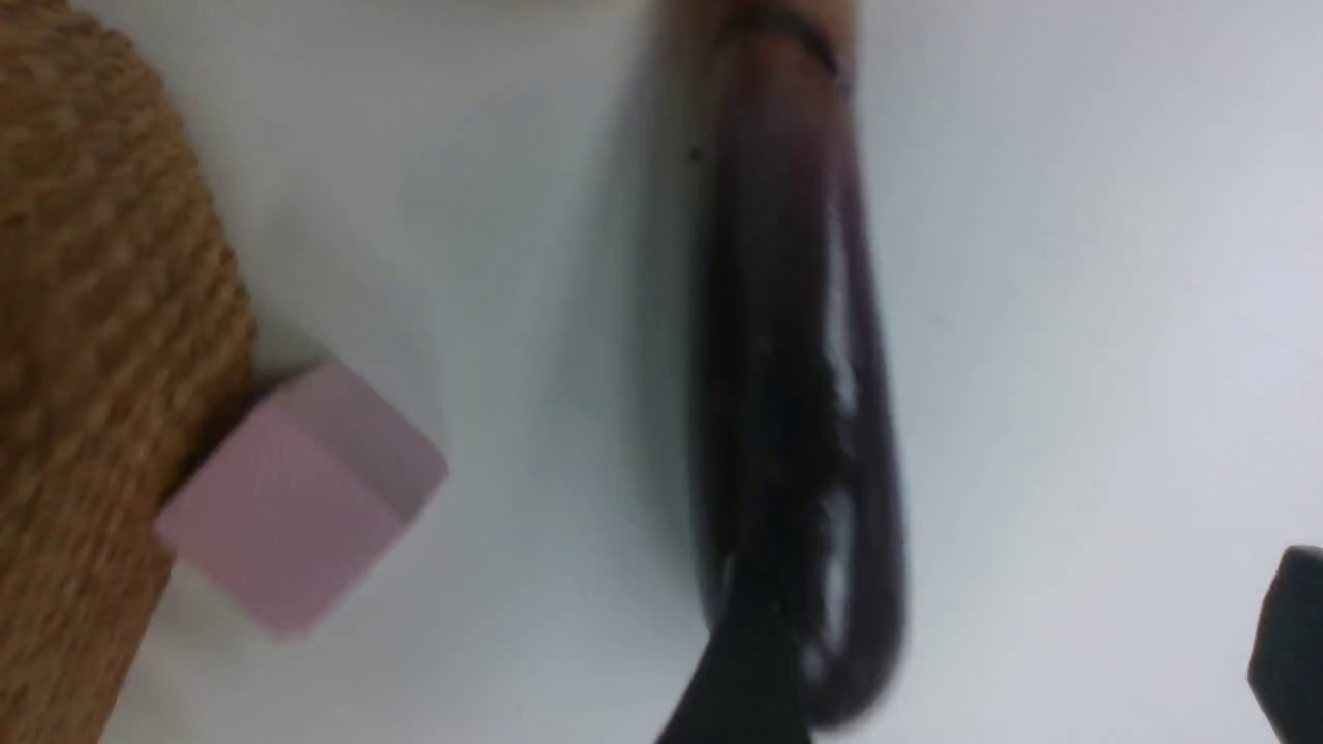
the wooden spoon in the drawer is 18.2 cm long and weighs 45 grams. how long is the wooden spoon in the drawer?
18.2 cm
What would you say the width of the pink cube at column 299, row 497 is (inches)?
1.9 in
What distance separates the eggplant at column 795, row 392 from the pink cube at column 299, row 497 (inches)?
3.6 in
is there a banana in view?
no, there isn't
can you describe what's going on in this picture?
a shiny dark purple object that looks like an eggplant lies near the middle, with a pink block off to its left. a brown, rough-textured woven-looking thing fills the left edge, and dark gripper fingers poke in at the bottom and right. the picture is a bit blurry.
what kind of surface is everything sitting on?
a plain white surface
